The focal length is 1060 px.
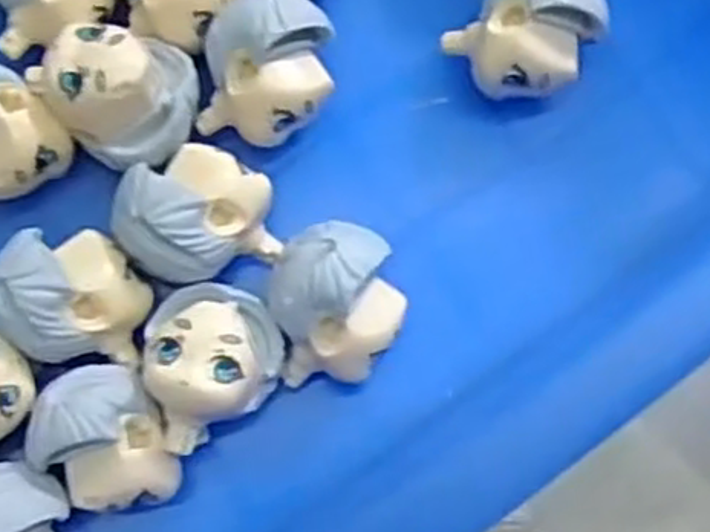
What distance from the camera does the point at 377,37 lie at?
8.43 inches

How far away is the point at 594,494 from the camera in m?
0.192

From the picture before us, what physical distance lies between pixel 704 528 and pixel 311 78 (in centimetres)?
10.9

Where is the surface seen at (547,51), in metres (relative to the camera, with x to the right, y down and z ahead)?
(0.035, -0.039, 0.196)

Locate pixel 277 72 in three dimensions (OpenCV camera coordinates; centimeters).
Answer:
(-1.4, -3.4, 19.0)

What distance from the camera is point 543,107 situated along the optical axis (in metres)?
0.214

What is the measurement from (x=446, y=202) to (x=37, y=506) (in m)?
0.095

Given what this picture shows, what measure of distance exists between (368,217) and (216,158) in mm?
34

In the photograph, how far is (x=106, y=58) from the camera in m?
0.184

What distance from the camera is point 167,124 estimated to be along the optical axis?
7.49 inches

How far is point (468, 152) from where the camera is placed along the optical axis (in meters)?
0.211

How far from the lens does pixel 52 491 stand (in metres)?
0.179

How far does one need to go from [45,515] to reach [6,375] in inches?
0.97

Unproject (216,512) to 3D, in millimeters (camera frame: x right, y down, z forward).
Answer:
(-25, 45, 193)

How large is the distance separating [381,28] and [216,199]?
0.056 metres

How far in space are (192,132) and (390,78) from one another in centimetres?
4.2

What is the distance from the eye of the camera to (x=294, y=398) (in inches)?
7.92

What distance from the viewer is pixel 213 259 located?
0.609 feet
